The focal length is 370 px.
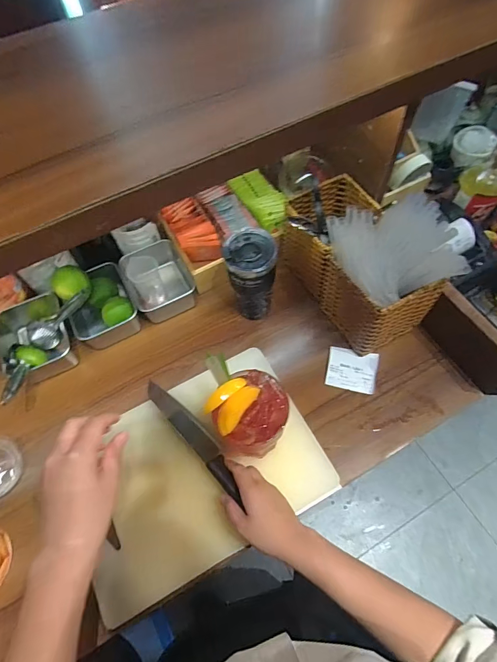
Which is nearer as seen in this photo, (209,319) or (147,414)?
(147,414)

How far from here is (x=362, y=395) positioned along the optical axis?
595 millimetres

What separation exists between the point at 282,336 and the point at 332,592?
1.196ft

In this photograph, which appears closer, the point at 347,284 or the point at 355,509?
the point at 347,284

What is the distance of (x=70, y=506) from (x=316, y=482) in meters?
0.337

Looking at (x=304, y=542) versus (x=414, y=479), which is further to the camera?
(x=414, y=479)

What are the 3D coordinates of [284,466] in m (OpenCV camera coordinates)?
(0.052, 0.197, 0.538)

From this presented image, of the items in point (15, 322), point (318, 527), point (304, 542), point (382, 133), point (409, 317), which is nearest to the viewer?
point (304, 542)

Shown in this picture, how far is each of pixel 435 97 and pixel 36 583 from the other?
104.6 cm

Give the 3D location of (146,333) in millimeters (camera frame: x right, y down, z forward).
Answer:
(-181, 5, 657)

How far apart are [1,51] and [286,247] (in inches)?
18.67

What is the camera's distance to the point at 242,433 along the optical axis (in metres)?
0.396

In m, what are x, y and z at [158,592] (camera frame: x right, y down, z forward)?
(-0.116, 0.338, 0.478)

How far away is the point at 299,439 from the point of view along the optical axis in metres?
0.549

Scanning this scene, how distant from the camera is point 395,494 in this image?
3.991 feet

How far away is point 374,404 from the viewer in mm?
581

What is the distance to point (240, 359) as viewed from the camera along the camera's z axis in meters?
0.610

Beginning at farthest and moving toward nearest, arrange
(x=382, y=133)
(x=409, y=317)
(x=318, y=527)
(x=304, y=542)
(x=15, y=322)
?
(x=318, y=527)
(x=15, y=322)
(x=409, y=317)
(x=382, y=133)
(x=304, y=542)

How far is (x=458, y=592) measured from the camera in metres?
1.084

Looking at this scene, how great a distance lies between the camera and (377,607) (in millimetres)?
377

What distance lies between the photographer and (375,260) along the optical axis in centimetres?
47.1

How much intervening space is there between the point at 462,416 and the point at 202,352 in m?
1.079

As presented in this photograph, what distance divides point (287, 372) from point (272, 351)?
0.045 meters
